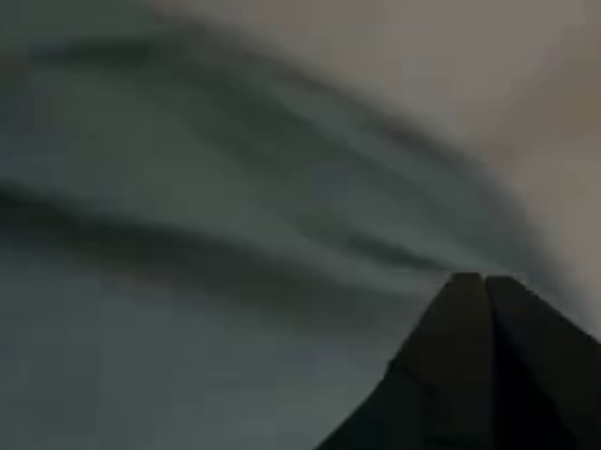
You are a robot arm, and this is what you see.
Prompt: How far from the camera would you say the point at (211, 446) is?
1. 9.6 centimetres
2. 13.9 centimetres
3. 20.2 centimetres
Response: 3.

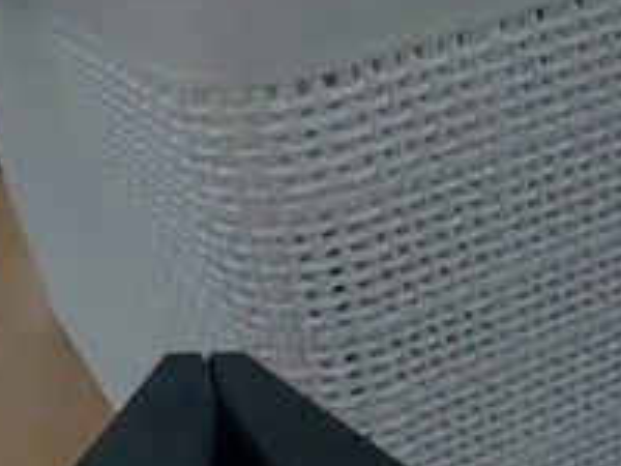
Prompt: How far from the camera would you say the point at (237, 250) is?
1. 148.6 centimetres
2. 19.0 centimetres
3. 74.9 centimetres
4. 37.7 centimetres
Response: 2.

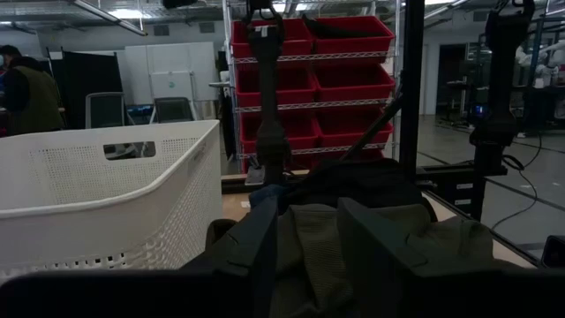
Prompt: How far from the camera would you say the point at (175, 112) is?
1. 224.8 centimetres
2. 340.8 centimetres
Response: 2.

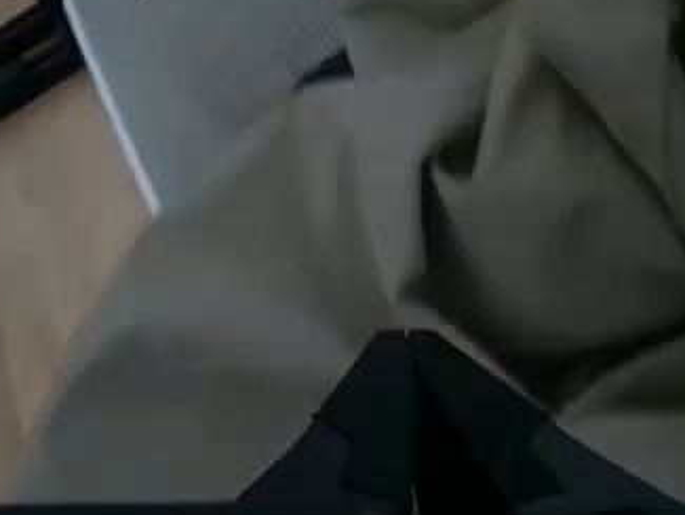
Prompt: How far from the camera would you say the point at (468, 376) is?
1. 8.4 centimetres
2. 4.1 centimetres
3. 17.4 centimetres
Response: 1.

